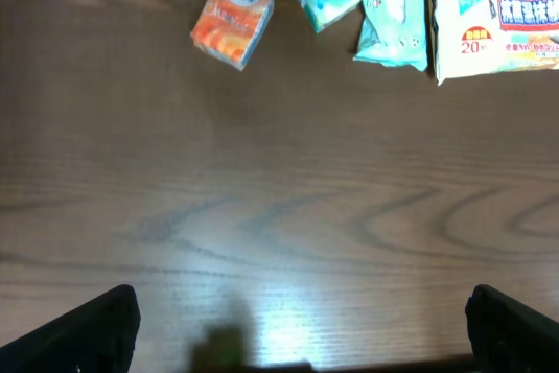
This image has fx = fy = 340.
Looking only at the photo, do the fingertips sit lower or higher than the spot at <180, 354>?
Higher
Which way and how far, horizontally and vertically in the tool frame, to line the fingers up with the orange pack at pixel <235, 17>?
Left by 0.06 m, up by 0.07 m
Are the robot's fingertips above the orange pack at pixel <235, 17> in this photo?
No
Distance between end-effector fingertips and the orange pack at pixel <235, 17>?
Around 0.29 m
